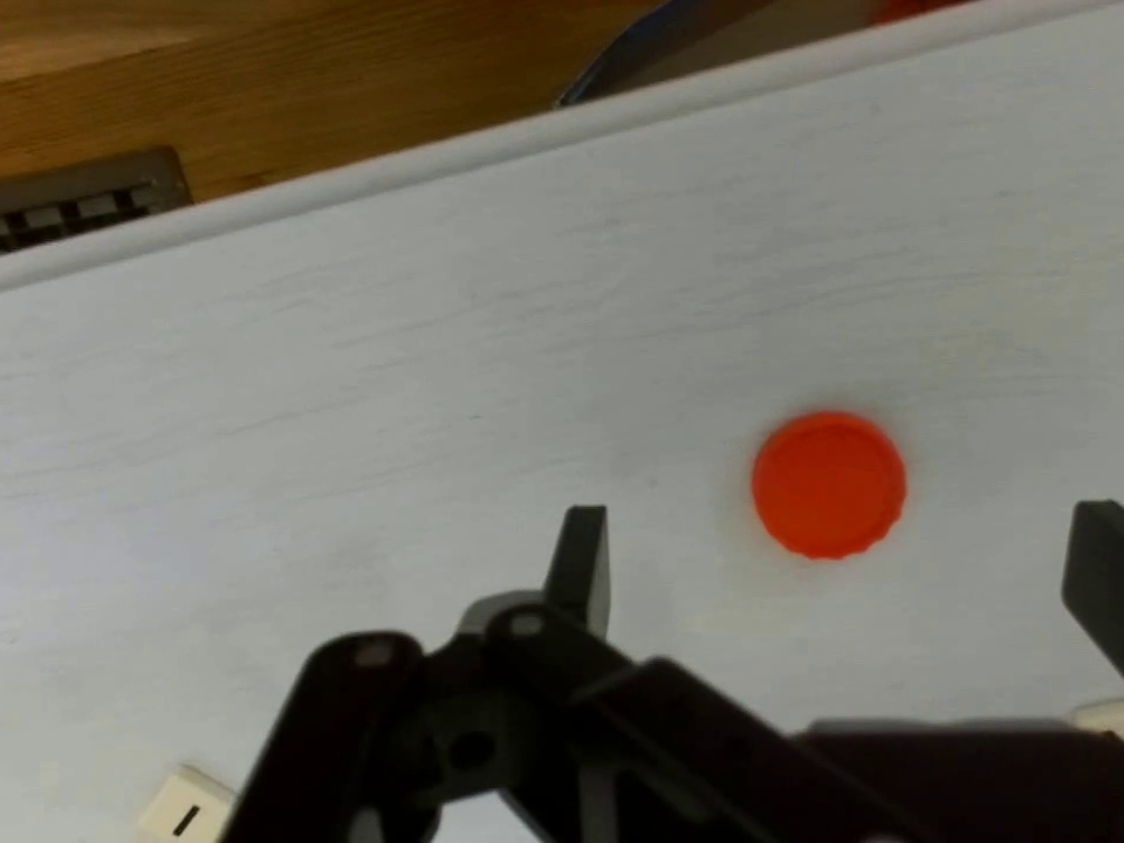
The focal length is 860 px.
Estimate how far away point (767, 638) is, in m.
0.198
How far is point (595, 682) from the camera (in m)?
0.098
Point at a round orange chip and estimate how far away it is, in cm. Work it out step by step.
Location: (830, 485)
Endpoints: (751, 485), (906, 485)
Size in the image = 906 - 751 = 155 px
Real size ≈ 3.3 cm
Depth = focal length · real size / size in the image = 860 · 3.3 / 155 = 18.3 cm
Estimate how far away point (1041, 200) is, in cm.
16.8
